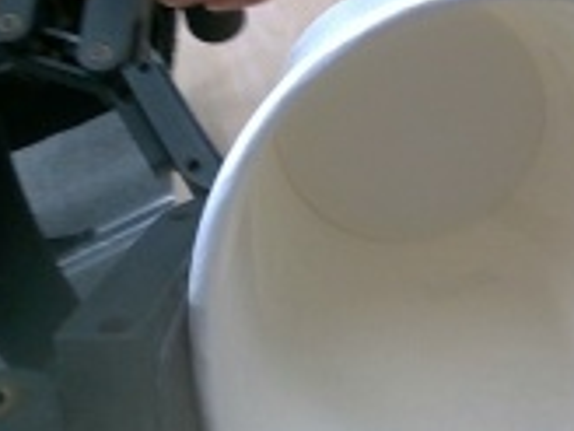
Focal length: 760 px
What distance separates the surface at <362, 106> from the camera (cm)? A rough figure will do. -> 14 cm
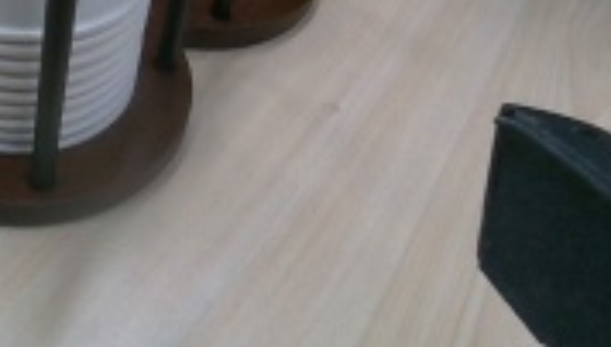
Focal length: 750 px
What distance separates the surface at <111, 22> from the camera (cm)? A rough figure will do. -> 18 cm
